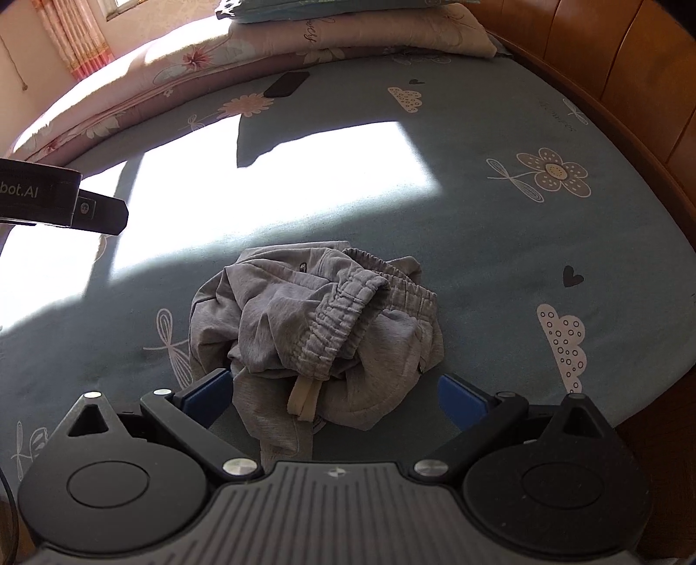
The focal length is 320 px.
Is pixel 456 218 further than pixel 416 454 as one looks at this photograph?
Yes

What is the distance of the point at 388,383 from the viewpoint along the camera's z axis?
0.266 m

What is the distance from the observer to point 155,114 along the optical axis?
76.5 cm

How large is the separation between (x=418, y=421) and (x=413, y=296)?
5.33 inches

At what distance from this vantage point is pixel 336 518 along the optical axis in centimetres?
4.5

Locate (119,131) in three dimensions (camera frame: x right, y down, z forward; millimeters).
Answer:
(-699, -530, 760)

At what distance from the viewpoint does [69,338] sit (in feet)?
1.391

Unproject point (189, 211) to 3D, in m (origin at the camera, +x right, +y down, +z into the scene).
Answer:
(-0.267, -0.154, 0.521)

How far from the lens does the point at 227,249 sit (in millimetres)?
469

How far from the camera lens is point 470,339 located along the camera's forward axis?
0.370 m

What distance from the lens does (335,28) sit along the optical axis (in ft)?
2.172

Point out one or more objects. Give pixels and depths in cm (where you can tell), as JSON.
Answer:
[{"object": "black phone", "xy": [287, 84], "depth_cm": 72.7}, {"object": "wooden headboard", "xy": [630, 69]}, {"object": "blue flower-print sheet", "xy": [478, 226], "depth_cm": 44.8}, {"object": "folded pink quilt", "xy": [165, 74], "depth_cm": 66.2}]

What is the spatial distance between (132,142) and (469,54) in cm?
104.4

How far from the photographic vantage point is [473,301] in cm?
39.3

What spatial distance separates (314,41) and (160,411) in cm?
96.0

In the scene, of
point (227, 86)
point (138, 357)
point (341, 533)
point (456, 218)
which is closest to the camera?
point (341, 533)

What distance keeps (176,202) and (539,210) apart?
0.645 metres
